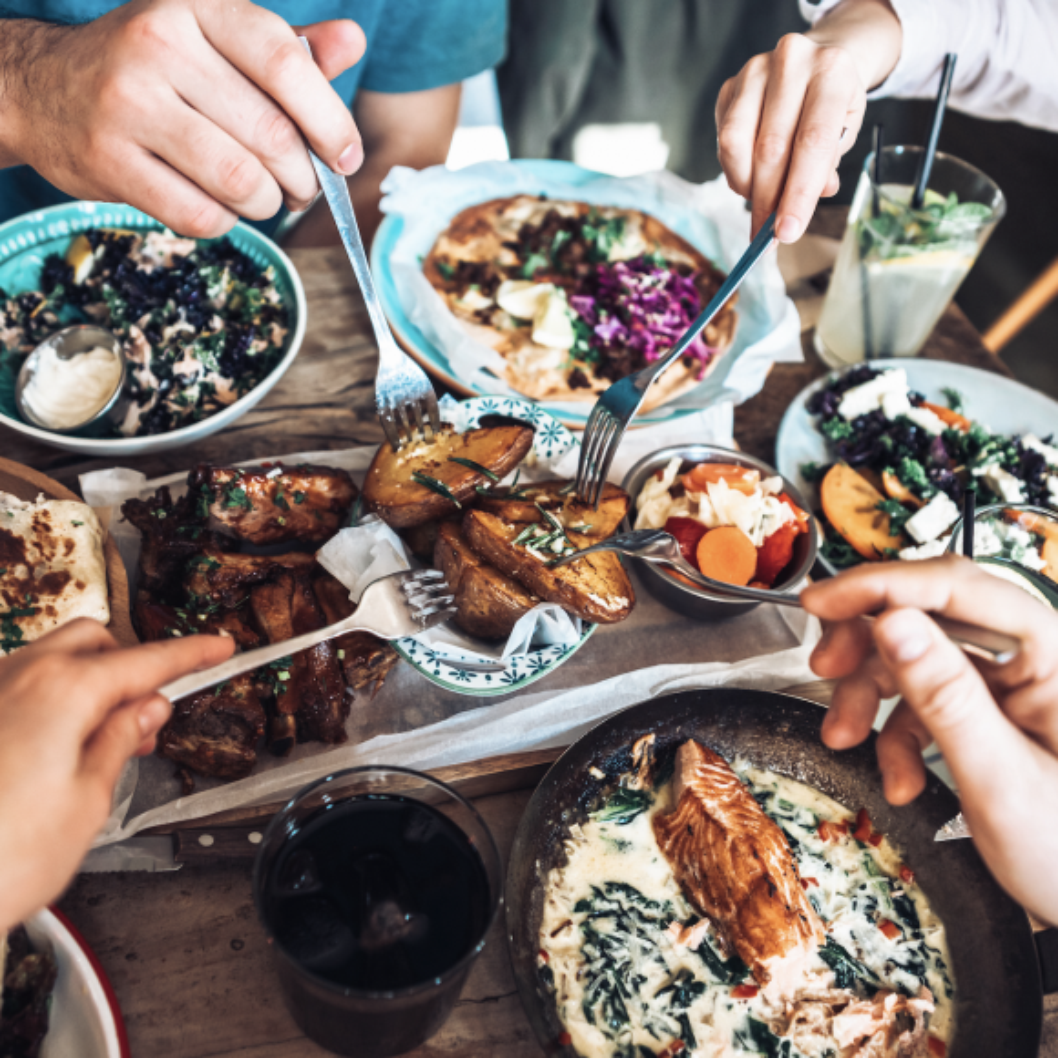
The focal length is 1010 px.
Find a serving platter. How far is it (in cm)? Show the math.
Pixel: (544, 655)
Opposite edges: (482, 695), (529, 404)
Span in the image = sqrt((529 - 482)**2 + (695 - 404)**2) = 295 px
Real span ~ 14.0 cm
Distance from the camera = focal length * real span / span in the image = 1010 * 14.0 / 295 = 47.9 cm
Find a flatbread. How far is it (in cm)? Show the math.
Pixel: (504, 258)
Opposite edges: (427, 258), (730, 342)
Span in the image = sqrt((730 - 427)**2 + (342 - 258)**2) = 314 px
Real span ~ 22.3 cm
Distance from the camera = focal length * real span / span in the image = 1010 * 22.3 / 314 = 71.7 cm
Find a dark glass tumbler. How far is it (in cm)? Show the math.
Pixel: (374, 905)
Opposite edges: (360, 1055), (389, 770)
Span in the image = sqrt((389 - 360)**2 + (1055 - 770)**2) = 286 px
Real span ~ 11.0 cm
Distance from the camera = focal length * real span / span in the image = 1010 * 11.0 / 286 = 38.8 cm
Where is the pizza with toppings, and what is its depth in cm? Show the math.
Pixel: (577, 294)
Opposite edges: (427, 258), (734, 334)
Span in the image = sqrt((734 - 427)**2 + (334 - 258)**2) = 316 px
Real span ~ 22.1 cm
Distance from the camera = focal length * real span / span in the image = 1010 * 22.1 / 316 = 70.6 cm
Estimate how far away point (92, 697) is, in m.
0.316
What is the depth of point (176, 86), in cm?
44.6
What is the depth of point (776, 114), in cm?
50.9
